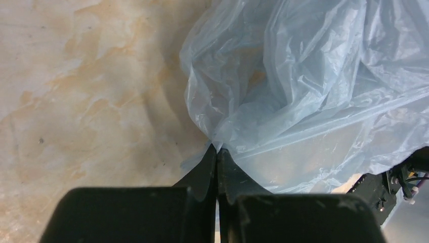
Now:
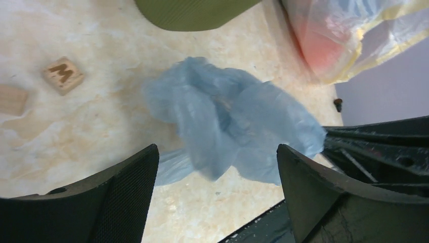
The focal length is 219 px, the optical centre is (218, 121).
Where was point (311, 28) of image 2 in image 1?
out of view
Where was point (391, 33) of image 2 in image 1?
out of view
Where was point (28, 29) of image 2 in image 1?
out of view
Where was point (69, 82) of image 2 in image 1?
out of view
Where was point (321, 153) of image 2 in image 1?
moved
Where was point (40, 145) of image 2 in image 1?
out of view
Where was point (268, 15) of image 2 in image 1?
out of view
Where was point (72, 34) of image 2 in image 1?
out of view
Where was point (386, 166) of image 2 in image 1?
moved
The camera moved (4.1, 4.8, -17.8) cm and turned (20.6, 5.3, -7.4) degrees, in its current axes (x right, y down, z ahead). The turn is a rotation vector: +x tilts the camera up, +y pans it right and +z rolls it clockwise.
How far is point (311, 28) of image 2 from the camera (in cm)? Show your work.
Match in image 1: out of view, so can't triangulate
Depth ≈ 50.3 cm
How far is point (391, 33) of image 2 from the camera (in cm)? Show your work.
Match in image 1: out of view, so can't triangulate
Depth ≈ 54.8 cm
